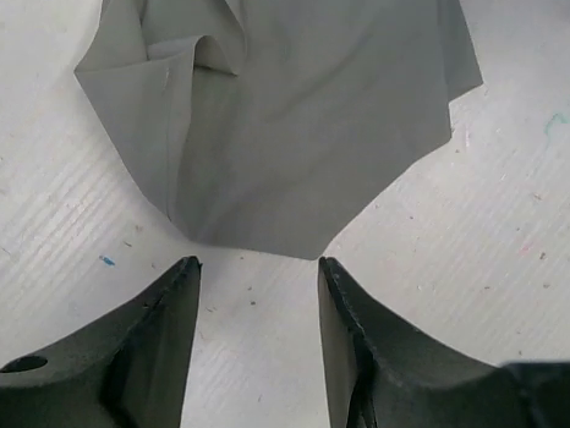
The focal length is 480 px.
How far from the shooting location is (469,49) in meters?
0.212

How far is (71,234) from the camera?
19.2 cm

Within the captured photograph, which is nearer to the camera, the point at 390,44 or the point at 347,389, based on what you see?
the point at 347,389

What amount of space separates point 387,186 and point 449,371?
0.152 m

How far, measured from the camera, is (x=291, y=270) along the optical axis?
0.696 feet

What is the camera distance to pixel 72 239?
0.193m

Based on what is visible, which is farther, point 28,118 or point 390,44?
point 390,44

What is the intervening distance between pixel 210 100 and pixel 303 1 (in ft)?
0.187

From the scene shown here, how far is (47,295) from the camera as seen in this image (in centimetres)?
19.4

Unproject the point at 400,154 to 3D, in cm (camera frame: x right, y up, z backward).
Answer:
(5.2, 2.7, -21.3)

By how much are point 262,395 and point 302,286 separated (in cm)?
5.3

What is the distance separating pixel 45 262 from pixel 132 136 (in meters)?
0.061

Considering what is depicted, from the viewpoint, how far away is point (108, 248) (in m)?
0.196

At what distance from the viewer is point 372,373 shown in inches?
2.72

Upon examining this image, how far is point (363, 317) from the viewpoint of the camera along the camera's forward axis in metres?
0.097

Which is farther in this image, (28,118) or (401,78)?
(401,78)

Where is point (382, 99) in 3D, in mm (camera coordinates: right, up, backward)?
(43, 50, -207)

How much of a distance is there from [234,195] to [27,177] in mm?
82

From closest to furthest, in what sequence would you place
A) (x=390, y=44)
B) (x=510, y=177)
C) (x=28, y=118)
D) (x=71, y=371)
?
(x=71, y=371) < (x=28, y=118) < (x=390, y=44) < (x=510, y=177)

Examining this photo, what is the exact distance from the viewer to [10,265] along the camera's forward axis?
7.48 inches

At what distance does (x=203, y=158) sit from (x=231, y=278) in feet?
0.173

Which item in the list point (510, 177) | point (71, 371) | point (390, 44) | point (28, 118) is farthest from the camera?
point (510, 177)

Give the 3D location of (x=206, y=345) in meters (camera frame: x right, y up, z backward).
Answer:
(-0.034, -0.057, -0.210)
